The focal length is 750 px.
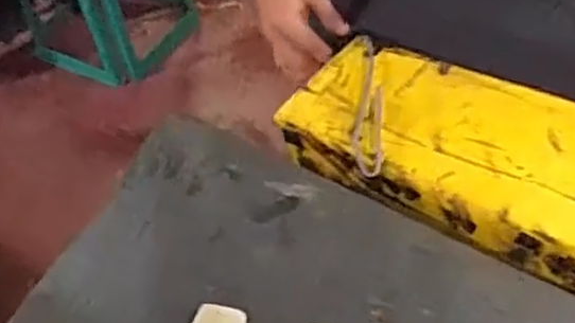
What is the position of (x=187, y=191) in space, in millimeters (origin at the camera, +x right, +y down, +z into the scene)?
(-72, 22, 562)

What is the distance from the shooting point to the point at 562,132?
599 millimetres

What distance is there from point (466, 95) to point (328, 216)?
19.0cm

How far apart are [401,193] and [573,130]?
0.506 ft

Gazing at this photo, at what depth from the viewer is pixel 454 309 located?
0.46 metres

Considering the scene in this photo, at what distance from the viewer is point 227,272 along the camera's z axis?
1.652ft

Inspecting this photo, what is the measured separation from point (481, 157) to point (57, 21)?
172.3 centimetres

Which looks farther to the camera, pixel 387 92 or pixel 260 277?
pixel 387 92

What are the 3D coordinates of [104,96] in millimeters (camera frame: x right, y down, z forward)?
(-458, -163, 1981)

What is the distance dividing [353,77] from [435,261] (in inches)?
8.82

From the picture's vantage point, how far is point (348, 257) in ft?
1.66

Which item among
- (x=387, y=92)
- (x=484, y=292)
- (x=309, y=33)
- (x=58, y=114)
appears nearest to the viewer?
(x=484, y=292)

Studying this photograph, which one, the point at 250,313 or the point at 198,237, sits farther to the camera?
the point at 198,237

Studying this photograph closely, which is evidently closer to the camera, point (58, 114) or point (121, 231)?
point (121, 231)

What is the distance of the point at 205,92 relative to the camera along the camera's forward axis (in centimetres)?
190.3

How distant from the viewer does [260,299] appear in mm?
486

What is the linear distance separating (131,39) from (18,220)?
54.1 cm

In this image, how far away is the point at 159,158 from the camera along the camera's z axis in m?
0.60

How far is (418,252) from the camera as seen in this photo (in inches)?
19.99

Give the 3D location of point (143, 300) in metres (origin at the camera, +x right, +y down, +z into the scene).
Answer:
(-0.092, 0.091, 0.498)

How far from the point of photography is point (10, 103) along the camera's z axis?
198.3cm

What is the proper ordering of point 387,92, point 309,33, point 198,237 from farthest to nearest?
point 309,33 > point 387,92 > point 198,237

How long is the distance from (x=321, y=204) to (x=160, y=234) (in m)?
0.12
